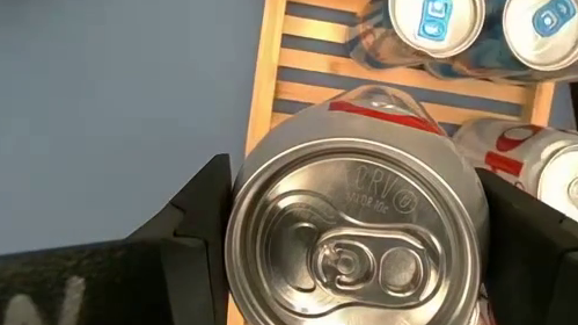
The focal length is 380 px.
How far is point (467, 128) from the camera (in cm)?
30.7
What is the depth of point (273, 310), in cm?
7.7
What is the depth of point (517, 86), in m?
0.335
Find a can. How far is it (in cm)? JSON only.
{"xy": [358, 228], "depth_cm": 7.7}
